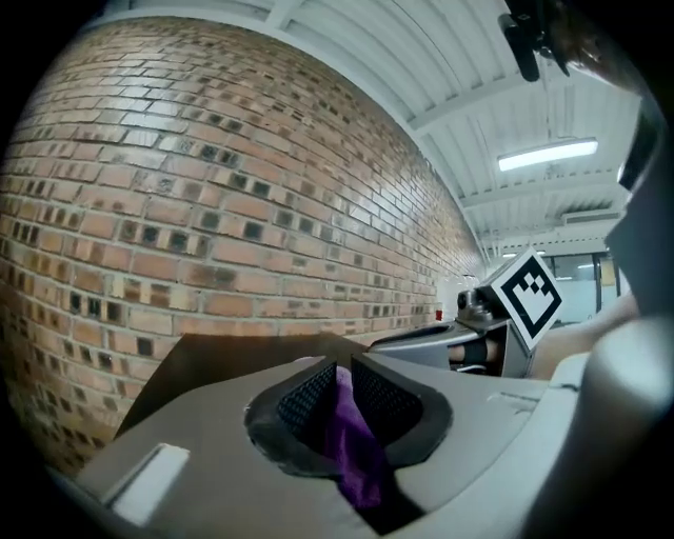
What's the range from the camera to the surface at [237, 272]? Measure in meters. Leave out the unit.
0.340
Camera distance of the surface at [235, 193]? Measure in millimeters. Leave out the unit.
336
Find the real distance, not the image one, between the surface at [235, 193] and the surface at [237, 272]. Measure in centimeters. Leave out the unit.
20.2
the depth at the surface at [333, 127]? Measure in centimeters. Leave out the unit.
54.0
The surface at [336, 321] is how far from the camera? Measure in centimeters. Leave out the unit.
50.7
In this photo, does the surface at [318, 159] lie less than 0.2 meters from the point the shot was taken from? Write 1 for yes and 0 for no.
0
